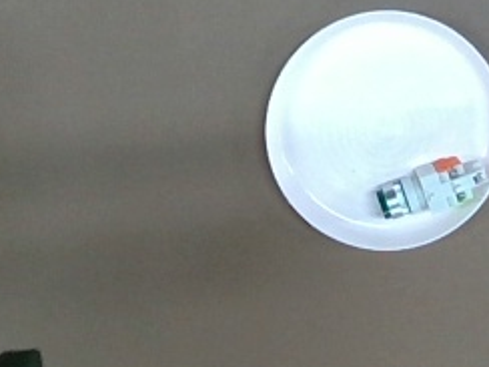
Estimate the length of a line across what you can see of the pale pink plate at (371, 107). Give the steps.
True size ≈ 18.5 cm
Edges: (386, 11), (386, 251)
Size in the image = 251 - 11 = 240 px
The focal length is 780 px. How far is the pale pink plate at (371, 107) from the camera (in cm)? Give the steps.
Distance from the camera = focal length * true size / size in the image = 780 * 18.5 / 240 = 60.1 cm
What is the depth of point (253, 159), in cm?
61.4
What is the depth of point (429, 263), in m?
0.617
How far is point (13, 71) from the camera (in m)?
0.612
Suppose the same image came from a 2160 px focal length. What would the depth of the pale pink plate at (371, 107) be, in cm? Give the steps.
Distance from the camera = focal length * true size / size in the image = 2160 * 18.5 / 240 = 166.5 cm
